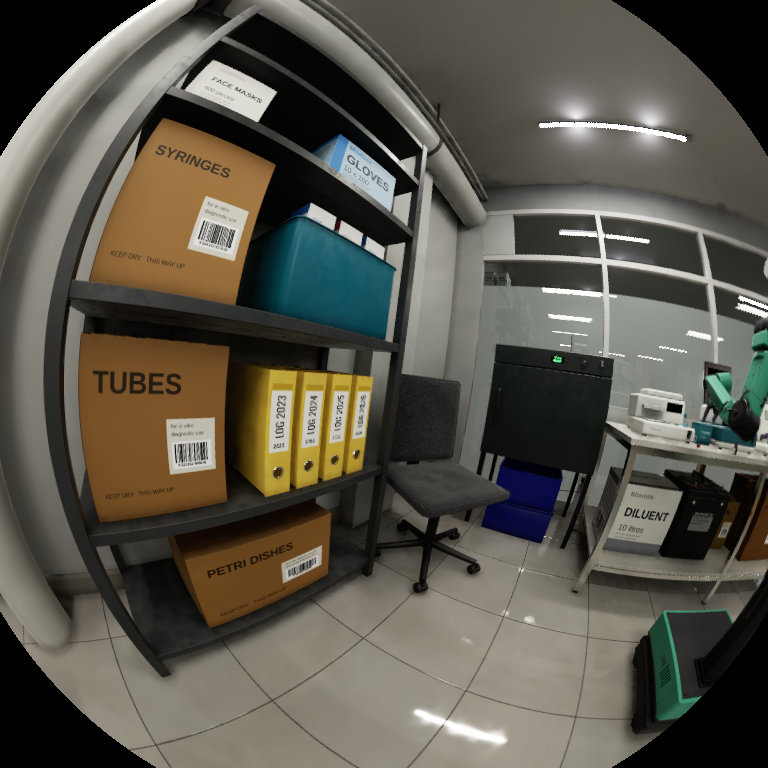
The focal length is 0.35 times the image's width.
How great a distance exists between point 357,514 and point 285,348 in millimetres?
973

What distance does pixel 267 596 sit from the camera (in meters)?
0.604

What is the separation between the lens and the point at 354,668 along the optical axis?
0.493m

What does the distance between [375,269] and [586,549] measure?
1.902 m

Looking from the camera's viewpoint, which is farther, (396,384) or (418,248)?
(418,248)

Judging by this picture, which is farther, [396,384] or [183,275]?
[396,384]

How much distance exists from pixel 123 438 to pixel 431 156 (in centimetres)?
204.7

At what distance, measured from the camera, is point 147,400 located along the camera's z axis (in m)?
0.359

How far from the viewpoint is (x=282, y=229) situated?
58.5 cm

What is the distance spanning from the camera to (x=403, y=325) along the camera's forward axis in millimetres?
913

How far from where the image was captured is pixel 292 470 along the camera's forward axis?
67.8cm

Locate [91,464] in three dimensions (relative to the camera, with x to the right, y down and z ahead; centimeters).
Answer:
(-52.5, 14.4, 25.8)

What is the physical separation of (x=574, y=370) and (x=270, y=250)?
4.790 feet

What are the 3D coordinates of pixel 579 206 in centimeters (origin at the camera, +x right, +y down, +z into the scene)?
(167.7, -152.3, 151.4)

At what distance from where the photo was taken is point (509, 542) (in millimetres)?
1286

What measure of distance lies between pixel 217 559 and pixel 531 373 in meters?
1.571

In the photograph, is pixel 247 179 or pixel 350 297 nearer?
pixel 247 179

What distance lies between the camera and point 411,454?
1.288 meters

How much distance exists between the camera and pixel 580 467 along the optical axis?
1131 mm

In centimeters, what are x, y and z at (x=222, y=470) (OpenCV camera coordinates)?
(-36.0, 19.3, 50.4)

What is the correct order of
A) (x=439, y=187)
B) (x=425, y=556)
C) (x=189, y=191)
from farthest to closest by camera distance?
(x=439, y=187) > (x=425, y=556) > (x=189, y=191)

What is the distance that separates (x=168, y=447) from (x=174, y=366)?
0.160m

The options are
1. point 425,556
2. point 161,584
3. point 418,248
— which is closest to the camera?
point 161,584
